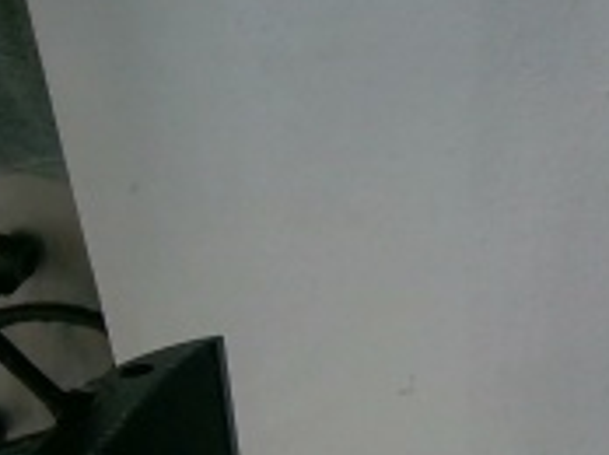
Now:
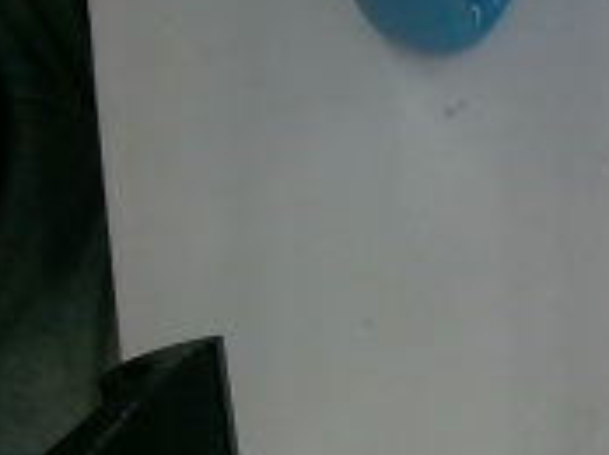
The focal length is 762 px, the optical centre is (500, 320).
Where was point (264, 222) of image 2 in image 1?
out of view
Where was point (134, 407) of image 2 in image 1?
on the gripper
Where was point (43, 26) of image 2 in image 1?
out of view
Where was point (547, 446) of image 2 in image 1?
[522, 19]
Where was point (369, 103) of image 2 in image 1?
out of view
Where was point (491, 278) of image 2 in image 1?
out of view
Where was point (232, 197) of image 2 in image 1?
out of view
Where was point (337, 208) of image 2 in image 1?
out of view
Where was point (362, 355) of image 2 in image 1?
out of view
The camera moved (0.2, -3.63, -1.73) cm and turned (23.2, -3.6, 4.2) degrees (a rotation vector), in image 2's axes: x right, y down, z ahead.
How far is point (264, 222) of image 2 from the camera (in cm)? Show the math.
In image 1: out of view, so can't triangulate
Depth by eye ≈ 25.7 cm
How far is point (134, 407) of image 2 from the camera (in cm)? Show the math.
In image 1: it moves with the camera, so can't triangulate
Depth by eye ≈ 7.5 cm
